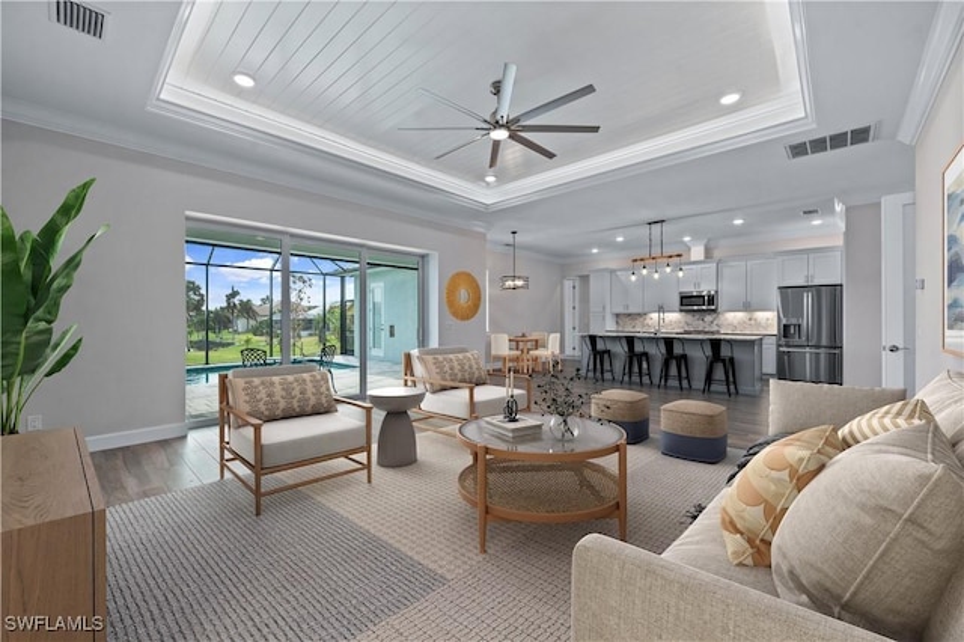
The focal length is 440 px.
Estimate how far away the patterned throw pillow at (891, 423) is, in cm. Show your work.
Endpoints: (838, 436), (928, 407)
Real size ≈ 31.2 cm
Size in pixels = √((928 − 838)² + (436 − 407)²) = 95 px
Depth = focal length × real size / size in pixels = 440 × 31.2 / 95 = 144.5 cm
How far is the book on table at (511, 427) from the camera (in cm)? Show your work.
Endpoints: (483, 424), (542, 424)
Real size ≈ 35.6 cm
Size in pixels = 542 − 483 = 59 px
Depth = focal length × real size / size in pixels = 440 × 35.6 / 59 = 265.5 cm
